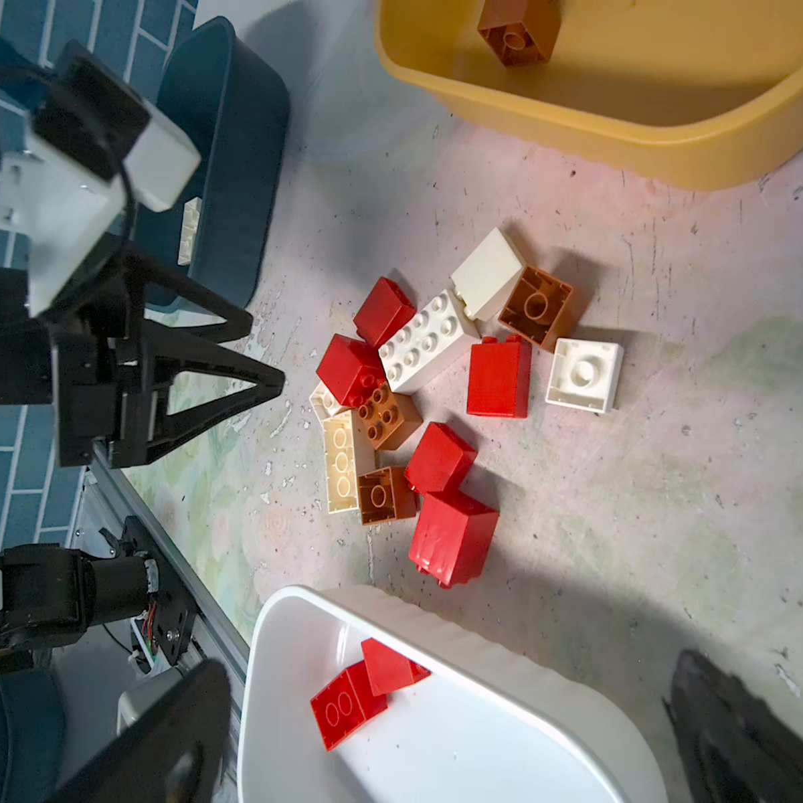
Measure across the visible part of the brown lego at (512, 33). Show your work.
True span ≈ 4.3 cm
Opposite edges: (480, 33), (557, 33)
Span in the image = 557 - 480 = 77 px
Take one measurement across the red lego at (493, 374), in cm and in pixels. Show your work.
True span ≈ 3.4 cm
Opposite edges: (469, 373), (529, 377)
Span in the image = sqrt((529 - 469)^2 + (377 - 373)^2) = 60 px
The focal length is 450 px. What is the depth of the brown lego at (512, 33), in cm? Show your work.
Distance = focal length * true span / span in the image = 450 * 4.3 / 77 = 25.1 cm
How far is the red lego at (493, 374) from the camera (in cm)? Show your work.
Distance = focal length * true span / span in the image = 450 * 3.4 / 60 = 25.5 cm
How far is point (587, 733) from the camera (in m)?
0.173
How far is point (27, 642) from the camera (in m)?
0.413
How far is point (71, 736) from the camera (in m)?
0.649
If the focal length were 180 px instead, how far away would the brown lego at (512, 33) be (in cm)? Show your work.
Distance = focal length * true span / span in the image = 180 * 4.3 / 77 = 10.1 cm
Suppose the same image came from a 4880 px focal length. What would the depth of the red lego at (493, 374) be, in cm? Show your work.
Distance = focal length * true span / span in the image = 4880 * 3.4 / 60 = 276.5 cm
